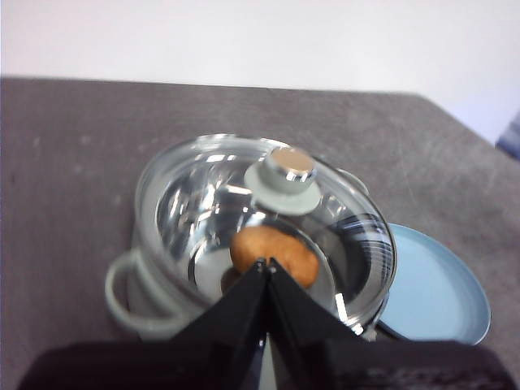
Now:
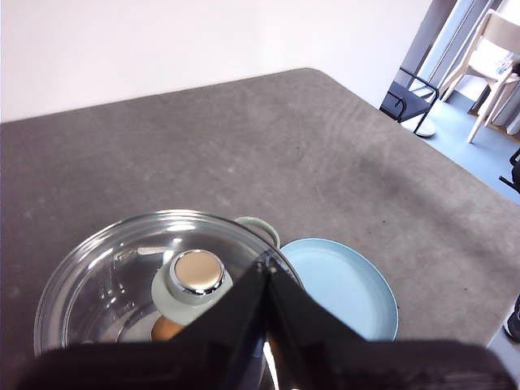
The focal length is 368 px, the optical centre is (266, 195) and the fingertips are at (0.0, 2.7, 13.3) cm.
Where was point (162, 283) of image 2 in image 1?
[256, 173]
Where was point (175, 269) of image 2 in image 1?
[271, 154]
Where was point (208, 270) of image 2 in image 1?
[302, 163]
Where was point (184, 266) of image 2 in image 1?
[280, 155]
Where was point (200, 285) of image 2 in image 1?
[293, 169]
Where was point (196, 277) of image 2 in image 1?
[290, 164]
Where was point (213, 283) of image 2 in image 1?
[303, 172]
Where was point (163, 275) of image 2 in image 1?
[257, 168]
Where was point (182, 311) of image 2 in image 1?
[271, 196]
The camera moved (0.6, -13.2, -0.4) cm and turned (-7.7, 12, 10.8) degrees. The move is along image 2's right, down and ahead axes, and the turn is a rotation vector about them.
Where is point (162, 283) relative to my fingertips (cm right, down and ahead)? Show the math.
Same point in image 1: (256, 173)
Lens distortion: small
With the camera's turn undone = (256, 173) rotated by (7.7, -12, -10.8) degrees = (168, 131)
Shift in y = 131 - 283 = -152 px
Pixels from centre = 131 - 195 = -64 px
Depth = (focal length · move down - pixels from centre · move ahead) / shift = (368 · (-13.2) - (-64) · (-0.4)) / (-152) = (-4857.6 - 25.6) / (-152) = -4883.2 / (-152) = 32.1 cm
Right of the camera = (x - centre x) · depth / focal length = (162 - 266) · 32.1 / 368 = -9.1 cm
Down from the camera = (y - centre y) · depth / focal length = (283 - 195) · 32.1 / 368 = 7.7 cm
From the fingertips = (right, down, depth) - fingertips = (-9.1, 7.7, 32.1) - (0.0, 2.7, 13.3) = (-9.1, 5.0, 18.8) cm
Between the fingers? no
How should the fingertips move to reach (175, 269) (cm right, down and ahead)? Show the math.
Same point in image 1: (271, 154)
Lens distortion: small
With the camera's turn undone = (271, 154) rotated by (7.7, -12, -10.8) degrees = (179, 109)
Shift in y = 109 - 269 = -160 px
Pixels from centre = 109 - 195 = -86 px
Depth = (focal length · move down - pixels from centre · move ahead) / shift = (368 · (-13.2) - (-86) · (-0.4)) / (-160) = (-4857.6 - 34.4) / (-160) = -4892 / (-160) = 30.6 cm
Right of the camera = (x - centre x) · depth / focal length = (175 - 266) · 30.6 / 368 = -7.6 cm
Down from the camera = (y - centre y) · depth / focal length = (269 - 195) · 30.6 / 368 = 6.2 cm
From the fingertips = (right, down, depth) - fingertips = (-7.6, 6.2, 30.6) - (0.0, 2.7, 13.3) = (-7.6, 3.5, 17.3) cm
Between the fingers? no
